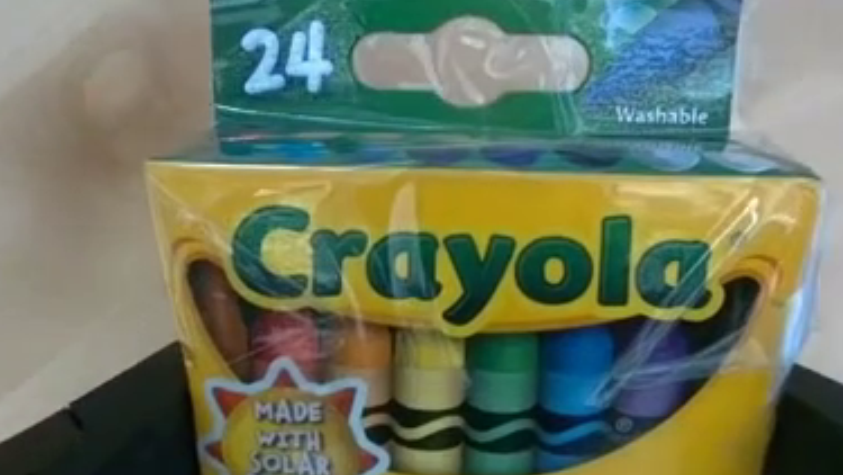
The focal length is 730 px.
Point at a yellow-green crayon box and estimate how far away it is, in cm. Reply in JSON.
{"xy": [491, 269], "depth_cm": 7.6}
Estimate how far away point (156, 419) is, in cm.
7.9
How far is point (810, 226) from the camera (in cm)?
7.6
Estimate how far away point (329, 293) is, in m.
0.078
